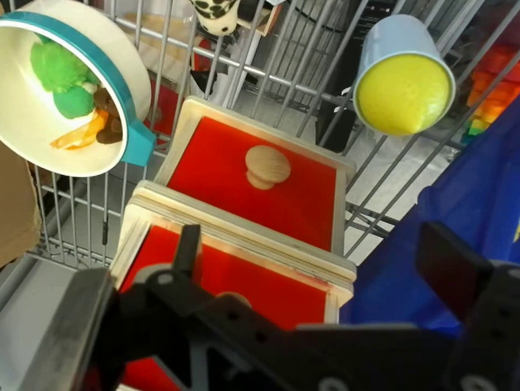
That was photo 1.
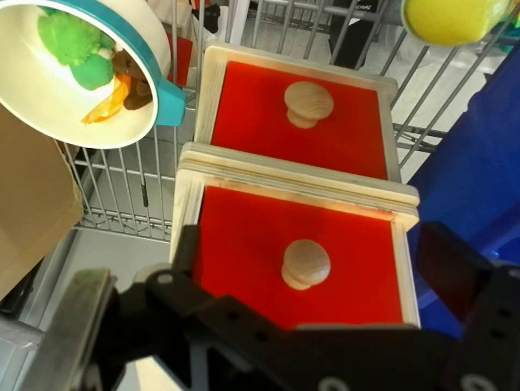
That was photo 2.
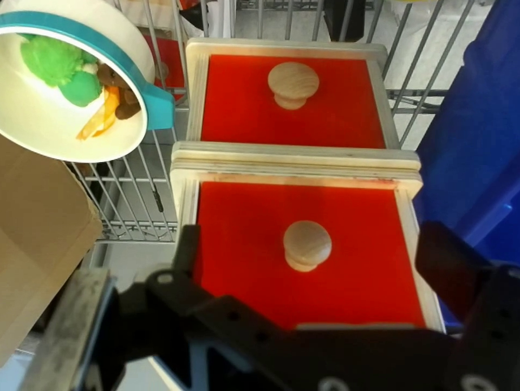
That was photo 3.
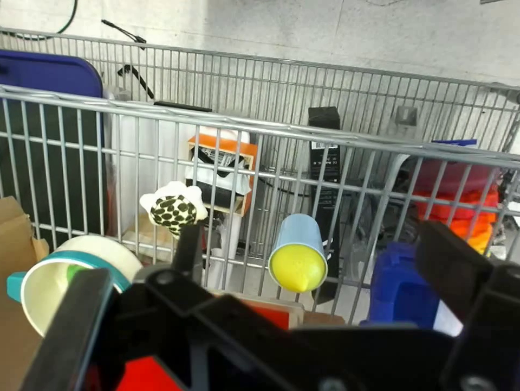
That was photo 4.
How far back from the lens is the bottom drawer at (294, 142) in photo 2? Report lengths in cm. 25.6 centimeters
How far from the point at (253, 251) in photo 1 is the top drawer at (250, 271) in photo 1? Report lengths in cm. 1.2 centimeters
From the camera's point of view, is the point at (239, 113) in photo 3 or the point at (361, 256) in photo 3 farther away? the point at (239, 113) in photo 3
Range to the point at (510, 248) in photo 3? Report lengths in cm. 38.7 centimeters
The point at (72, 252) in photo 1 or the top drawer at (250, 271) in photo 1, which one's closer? the top drawer at (250, 271) in photo 1
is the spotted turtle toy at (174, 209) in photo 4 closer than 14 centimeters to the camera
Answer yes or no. no
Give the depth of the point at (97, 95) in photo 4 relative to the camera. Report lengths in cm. 76.7 centimeters
